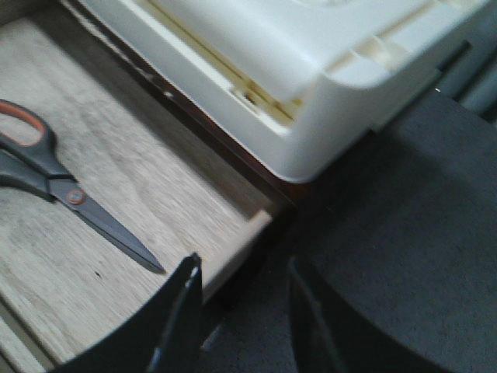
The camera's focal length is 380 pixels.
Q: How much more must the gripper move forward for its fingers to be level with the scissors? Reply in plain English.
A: Roughly 15.4 centimetres.
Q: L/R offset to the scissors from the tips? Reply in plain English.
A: For the scissors: 14.8 centimetres left.
